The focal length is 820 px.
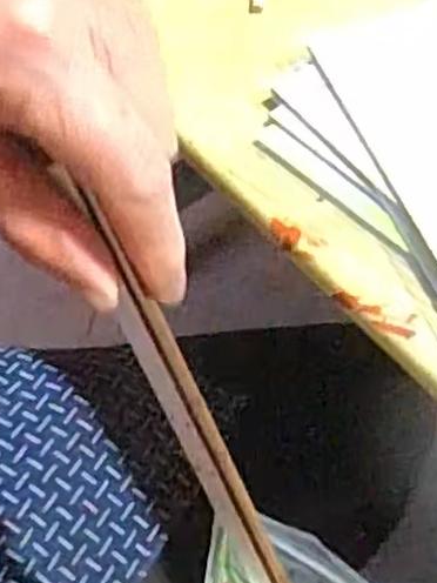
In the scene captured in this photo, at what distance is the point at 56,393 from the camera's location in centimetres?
44.7

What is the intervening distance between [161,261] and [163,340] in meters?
0.03

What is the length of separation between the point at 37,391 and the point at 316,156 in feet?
0.72

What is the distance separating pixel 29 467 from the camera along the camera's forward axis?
41.9 cm

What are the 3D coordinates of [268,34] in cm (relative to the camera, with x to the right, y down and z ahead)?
(2.1, -11.1, 34.6)

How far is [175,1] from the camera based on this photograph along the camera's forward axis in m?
0.36

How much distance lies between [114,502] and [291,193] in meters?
0.20

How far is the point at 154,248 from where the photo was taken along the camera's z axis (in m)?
0.22

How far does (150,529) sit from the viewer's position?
1.404 ft

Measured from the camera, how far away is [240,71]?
1.094 ft

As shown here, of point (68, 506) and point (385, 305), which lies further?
point (68, 506)

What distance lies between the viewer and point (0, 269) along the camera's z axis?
1113mm

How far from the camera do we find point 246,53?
340 millimetres

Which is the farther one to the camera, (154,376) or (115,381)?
(115,381)

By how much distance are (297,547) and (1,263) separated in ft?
2.94

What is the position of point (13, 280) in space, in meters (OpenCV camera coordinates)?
(-0.267, -0.017, 1.117)

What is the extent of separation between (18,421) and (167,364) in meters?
0.21

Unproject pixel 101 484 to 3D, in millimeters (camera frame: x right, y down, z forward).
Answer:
(-57, 96, 428)

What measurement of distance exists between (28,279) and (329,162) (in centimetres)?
86.3

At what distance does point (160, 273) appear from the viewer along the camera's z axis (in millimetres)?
229
